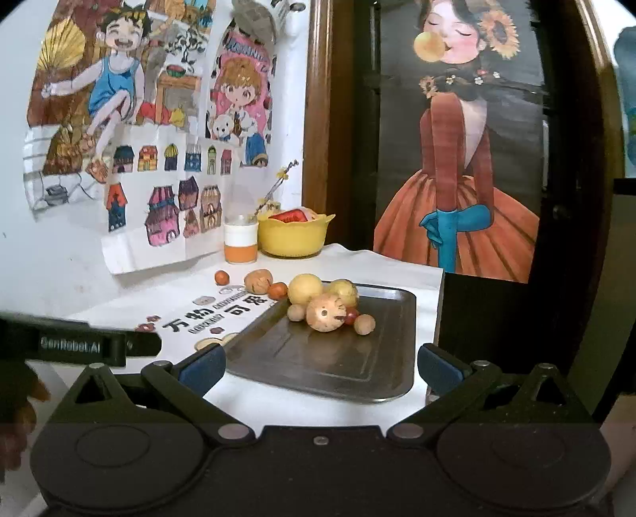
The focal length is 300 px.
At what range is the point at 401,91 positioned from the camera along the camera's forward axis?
852 mm

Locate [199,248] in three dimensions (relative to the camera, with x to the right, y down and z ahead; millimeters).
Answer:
(-258, -54, 597)

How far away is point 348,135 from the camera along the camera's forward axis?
91.8cm

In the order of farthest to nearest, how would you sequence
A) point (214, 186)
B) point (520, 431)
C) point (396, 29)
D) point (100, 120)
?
point (396, 29)
point (214, 186)
point (100, 120)
point (520, 431)

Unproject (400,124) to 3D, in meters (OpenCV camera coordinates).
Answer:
(0.269, -0.505, 0.888)

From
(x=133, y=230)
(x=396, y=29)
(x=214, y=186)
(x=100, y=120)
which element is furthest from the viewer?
(x=396, y=29)

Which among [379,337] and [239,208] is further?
[239,208]

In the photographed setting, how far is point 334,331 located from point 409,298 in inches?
6.27

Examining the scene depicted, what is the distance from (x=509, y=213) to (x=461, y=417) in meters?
1.013

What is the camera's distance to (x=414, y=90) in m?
0.835

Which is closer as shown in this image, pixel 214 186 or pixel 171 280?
pixel 171 280

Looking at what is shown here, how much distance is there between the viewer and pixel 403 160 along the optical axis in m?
0.922

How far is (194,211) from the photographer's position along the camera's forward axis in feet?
1.844

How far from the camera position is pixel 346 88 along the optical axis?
2.785ft

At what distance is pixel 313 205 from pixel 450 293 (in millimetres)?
568

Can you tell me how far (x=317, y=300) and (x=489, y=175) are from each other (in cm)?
80.6

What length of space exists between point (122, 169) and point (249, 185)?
1.214 ft

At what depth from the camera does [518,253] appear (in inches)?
33.87

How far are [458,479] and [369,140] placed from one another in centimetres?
103.9

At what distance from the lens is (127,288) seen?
1.458 feet

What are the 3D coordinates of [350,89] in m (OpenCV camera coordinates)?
(0.103, -0.638, 0.883)

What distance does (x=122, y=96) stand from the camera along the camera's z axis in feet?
1.136

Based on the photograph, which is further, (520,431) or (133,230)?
(133,230)
